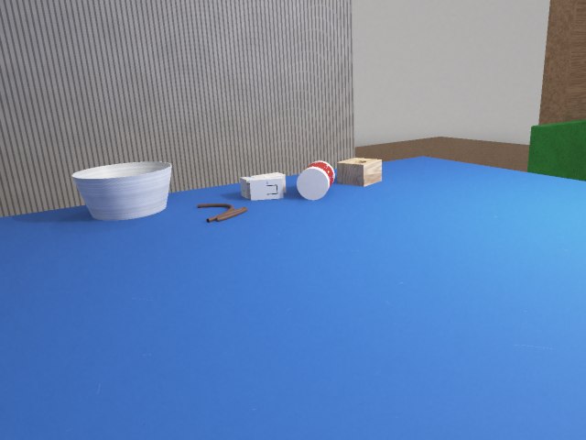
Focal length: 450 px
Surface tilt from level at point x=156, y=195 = 74°
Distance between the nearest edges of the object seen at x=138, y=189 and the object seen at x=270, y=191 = 129 millimetres
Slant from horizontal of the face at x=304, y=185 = 90°
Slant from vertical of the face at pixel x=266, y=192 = 0°
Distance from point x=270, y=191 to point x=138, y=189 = 212 millimetres
